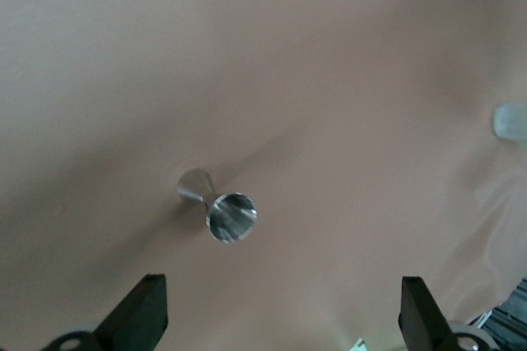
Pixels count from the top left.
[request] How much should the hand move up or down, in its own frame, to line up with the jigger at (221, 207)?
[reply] It's 0.030 m down in the gripper's frame.
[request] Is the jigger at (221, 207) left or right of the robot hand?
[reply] Pretty sure it's left.
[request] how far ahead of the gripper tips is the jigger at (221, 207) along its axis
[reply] Approximately 0.214 m.
